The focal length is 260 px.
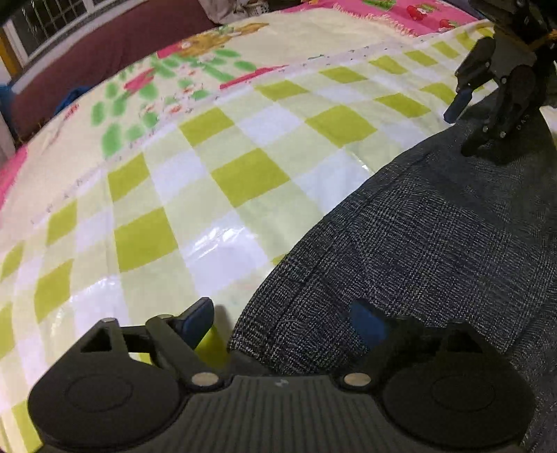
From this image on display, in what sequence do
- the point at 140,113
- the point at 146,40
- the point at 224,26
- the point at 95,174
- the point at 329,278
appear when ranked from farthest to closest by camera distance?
the point at 146,40 > the point at 224,26 > the point at 140,113 > the point at 95,174 > the point at 329,278

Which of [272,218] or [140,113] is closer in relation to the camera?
[272,218]

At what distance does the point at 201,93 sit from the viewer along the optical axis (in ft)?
1.081

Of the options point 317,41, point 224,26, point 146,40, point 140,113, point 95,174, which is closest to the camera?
point 95,174

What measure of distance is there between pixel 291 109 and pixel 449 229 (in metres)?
0.204

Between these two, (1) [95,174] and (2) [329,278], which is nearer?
(2) [329,278]

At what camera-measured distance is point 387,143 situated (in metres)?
0.217

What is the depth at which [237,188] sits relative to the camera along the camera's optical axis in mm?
209

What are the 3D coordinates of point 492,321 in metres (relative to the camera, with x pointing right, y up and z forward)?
(0.134, -0.052, 0.117)

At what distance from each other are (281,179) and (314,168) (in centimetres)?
2.9

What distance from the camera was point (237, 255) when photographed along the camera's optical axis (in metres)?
0.175

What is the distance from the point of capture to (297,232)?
17.6 cm

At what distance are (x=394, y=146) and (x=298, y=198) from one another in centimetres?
11.0

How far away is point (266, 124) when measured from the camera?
0.254m

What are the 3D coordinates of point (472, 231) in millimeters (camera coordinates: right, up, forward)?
(136, 5, 148)

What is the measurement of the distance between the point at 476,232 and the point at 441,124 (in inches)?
6.09

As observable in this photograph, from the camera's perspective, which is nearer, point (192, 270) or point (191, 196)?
point (192, 270)

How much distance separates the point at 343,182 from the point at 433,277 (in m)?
0.100

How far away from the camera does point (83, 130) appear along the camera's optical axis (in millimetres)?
386

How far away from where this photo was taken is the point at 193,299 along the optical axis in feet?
0.526

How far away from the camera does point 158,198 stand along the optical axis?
220 millimetres

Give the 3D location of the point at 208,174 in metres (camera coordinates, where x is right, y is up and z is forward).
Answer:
(-0.066, 0.059, 0.225)

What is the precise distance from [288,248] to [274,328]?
0.053m
